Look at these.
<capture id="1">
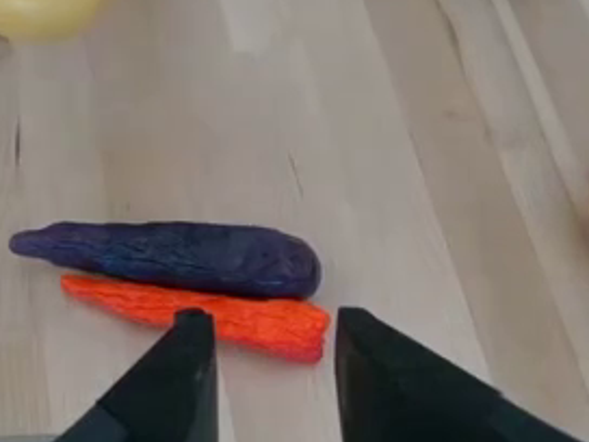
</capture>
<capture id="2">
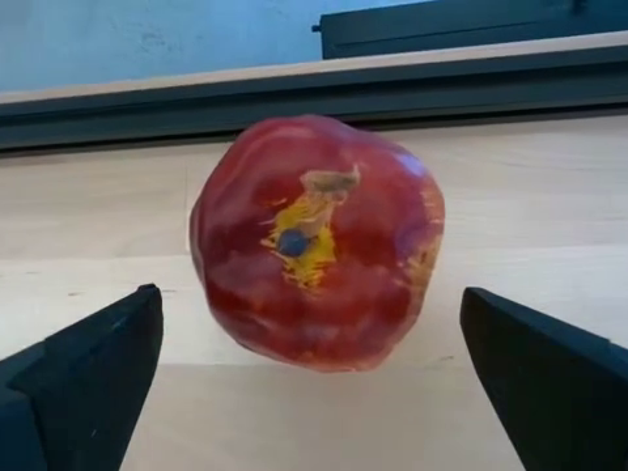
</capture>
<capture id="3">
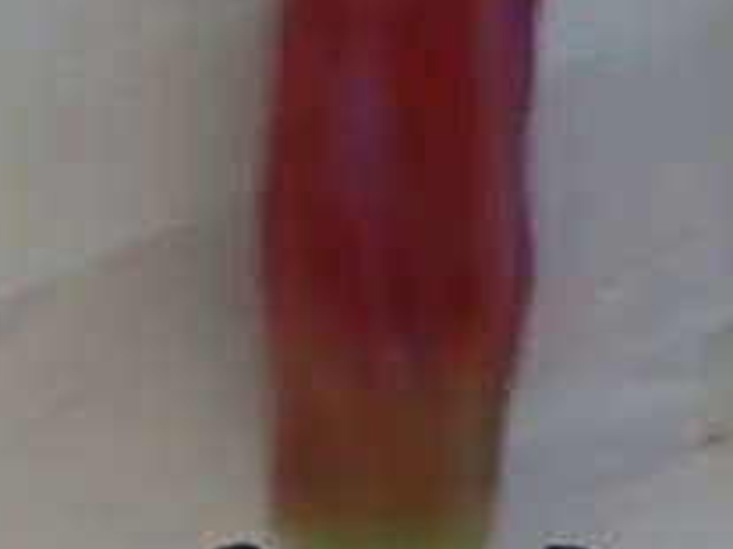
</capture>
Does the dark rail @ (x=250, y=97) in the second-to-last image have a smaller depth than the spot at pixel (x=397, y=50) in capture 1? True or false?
True.
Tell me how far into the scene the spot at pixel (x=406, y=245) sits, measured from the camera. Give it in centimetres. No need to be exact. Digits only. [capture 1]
42
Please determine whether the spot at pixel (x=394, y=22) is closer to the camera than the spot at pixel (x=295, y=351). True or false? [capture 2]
False.
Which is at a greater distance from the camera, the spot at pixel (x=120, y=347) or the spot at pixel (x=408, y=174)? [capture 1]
spot at pixel (x=408, y=174)
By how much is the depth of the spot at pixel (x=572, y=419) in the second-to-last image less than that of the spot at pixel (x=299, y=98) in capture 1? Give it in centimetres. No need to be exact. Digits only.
37
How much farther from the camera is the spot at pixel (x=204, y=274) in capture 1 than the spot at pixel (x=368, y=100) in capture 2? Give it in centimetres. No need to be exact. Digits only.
19
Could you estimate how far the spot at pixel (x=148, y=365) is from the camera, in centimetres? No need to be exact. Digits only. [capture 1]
8
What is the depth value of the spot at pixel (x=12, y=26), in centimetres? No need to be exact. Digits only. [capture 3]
16
